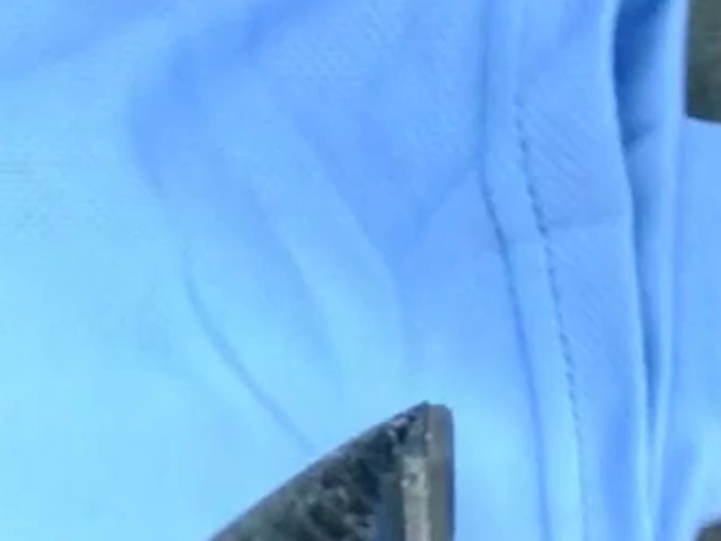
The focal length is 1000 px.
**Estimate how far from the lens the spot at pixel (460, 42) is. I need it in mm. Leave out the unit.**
143

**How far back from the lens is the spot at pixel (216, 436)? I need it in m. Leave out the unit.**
0.149

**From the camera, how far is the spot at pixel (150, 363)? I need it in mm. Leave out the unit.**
151

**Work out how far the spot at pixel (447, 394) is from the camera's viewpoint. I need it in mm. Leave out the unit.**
142

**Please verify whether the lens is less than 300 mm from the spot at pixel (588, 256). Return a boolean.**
true

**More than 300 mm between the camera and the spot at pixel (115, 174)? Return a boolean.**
false

